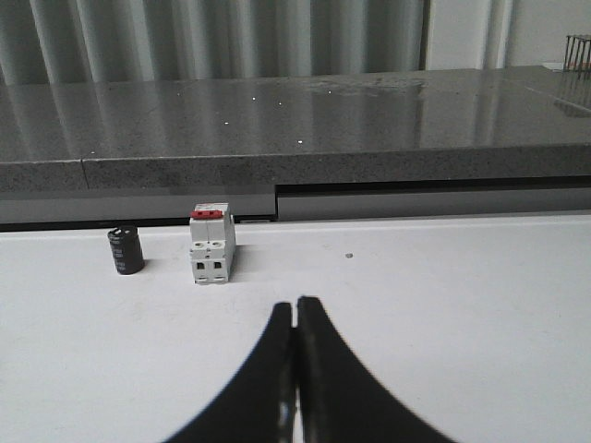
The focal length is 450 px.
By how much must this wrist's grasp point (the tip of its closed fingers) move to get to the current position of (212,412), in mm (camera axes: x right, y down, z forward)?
(-15, -2, -48)

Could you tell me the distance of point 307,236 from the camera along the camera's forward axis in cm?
56.5

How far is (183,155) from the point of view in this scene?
558mm

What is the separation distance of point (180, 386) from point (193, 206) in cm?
28.4

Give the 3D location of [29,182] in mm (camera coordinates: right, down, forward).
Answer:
(-323, -35, 563)

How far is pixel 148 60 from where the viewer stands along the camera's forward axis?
1.053 m

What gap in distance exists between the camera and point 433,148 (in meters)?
0.545

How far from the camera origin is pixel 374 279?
474mm

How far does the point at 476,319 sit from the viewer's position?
1.344ft

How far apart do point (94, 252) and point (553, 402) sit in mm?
486

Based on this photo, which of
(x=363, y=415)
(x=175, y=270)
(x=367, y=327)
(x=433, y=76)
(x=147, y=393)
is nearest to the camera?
(x=363, y=415)

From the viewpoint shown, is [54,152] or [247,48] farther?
[247,48]

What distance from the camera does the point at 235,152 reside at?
562 millimetres

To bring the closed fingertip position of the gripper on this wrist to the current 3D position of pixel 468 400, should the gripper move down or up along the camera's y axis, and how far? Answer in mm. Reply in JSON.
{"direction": "down", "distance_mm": 104}

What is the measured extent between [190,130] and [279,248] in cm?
24.0

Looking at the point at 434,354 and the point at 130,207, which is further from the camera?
the point at 130,207

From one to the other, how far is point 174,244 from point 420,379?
0.335 meters

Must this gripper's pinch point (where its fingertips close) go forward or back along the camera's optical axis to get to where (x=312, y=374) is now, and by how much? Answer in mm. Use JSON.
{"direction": "back", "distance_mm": 36}

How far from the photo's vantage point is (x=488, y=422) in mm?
313

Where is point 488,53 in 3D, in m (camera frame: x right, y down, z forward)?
(0.449, -0.360, 1.053)

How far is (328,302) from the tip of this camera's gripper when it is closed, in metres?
0.331

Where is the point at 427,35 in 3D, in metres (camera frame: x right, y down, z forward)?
(0.303, -0.395, 1.032)

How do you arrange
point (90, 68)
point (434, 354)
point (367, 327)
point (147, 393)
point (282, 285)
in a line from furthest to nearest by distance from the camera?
point (90, 68) > point (282, 285) > point (367, 327) > point (434, 354) > point (147, 393)

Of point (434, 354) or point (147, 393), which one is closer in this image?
point (147, 393)

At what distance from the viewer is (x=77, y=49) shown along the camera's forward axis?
3.536ft

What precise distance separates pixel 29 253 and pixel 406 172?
46.8 centimetres

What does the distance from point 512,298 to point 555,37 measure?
0.868 meters
